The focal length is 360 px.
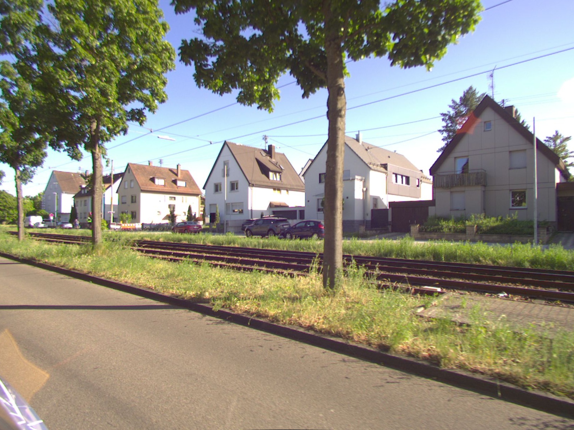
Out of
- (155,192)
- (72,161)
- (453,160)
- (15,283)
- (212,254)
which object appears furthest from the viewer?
(155,192)

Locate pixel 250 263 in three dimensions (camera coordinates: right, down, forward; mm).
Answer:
(-1416, 1840, 14014)

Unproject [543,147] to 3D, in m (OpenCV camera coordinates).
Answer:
(17.57, -4.48, 24.33)

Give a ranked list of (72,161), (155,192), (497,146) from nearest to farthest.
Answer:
1. (72,161)
2. (497,146)
3. (155,192)

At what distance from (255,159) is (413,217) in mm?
26397

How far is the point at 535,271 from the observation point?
34.2ft

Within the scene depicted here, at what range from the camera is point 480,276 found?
10.3 metres

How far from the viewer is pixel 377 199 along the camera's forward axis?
3457cm

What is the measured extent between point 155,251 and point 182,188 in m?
52.4

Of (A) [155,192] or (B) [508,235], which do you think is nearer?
(B) [508,235]

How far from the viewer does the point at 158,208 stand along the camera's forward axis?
216ft

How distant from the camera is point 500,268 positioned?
10972 mm

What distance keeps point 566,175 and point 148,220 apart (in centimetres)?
5939

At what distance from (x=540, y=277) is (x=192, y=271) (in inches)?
385

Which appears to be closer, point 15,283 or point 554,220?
point 15,283

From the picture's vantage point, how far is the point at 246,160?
48220 mm

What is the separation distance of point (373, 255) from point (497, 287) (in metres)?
5.77

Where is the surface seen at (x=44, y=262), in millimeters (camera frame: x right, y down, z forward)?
(-7871, 1498, 11690)

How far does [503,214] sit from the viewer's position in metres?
26.0

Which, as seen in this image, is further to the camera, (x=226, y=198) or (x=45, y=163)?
(x=226, y=198)

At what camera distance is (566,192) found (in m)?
24.7

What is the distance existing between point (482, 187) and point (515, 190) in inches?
85.3

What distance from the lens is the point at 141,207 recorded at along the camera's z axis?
2496 inches
